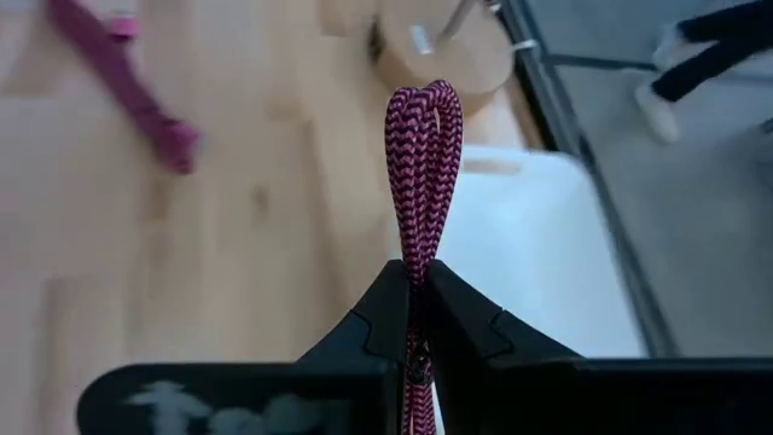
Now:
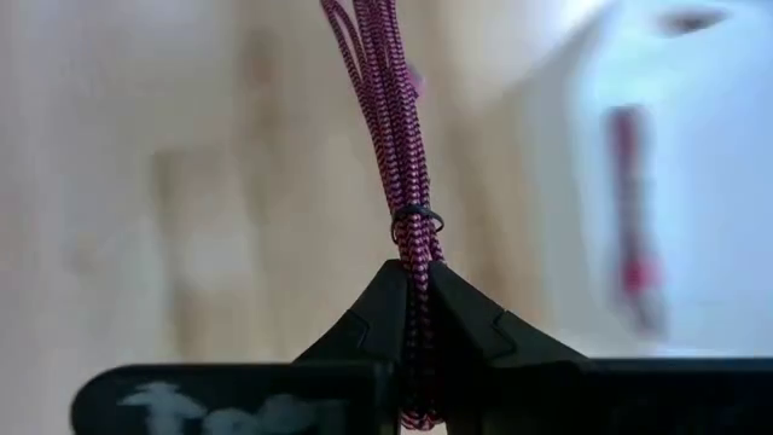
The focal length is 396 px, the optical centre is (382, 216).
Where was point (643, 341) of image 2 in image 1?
out of view
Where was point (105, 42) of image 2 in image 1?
[30, 193]
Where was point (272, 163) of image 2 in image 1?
[157, 287]
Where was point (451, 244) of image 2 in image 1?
hidden
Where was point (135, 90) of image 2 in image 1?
[47, 229]
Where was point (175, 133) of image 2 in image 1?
[75, 263]
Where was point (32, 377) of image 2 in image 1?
out of view
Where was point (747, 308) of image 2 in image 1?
hidden
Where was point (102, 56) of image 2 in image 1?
[24, 203]
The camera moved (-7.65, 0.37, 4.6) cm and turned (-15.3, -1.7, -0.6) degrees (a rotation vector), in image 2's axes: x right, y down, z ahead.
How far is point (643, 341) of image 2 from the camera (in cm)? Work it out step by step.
Match in image 1: out of view, so can't triangulate
Estimated depth ≈ 26.0 cm
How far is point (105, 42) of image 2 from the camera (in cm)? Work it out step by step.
Match in image 1: (30, 193)
Lens distortion: small
Corrected for the turn = (30, 193) rotated by (15.3, 1.7, 0.6) degrees = (33, 81)
Shift in x = 33 - 105 = -72 px
Pixels from centre = 33 - 382 = -349 px
Depth = (focal length × move right - pixels from centre × move ahead) / shift = (396 × (-7.65) - (-349) × 4.6) / (-72) = (-3029.4 - (-1605.4)) / (-72) = -1424 / (-72) = 19.8 cm
